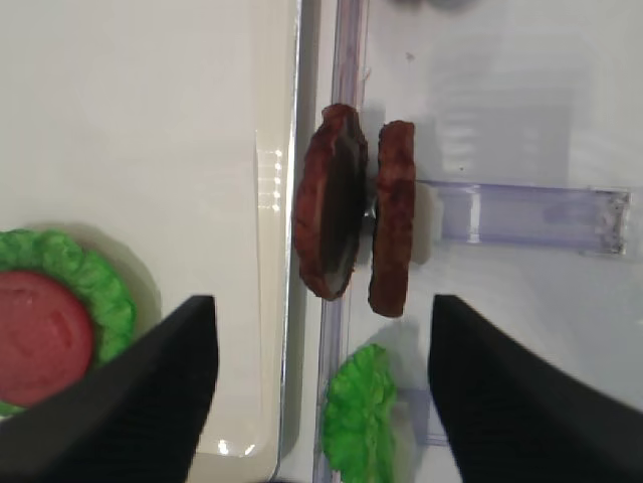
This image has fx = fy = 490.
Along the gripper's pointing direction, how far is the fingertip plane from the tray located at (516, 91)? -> 17.3 centimeters
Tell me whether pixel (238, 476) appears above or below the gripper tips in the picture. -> below
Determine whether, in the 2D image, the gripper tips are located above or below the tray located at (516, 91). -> below
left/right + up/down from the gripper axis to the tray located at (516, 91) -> right: 10.7 centimeters and up: 3.7 centimeters
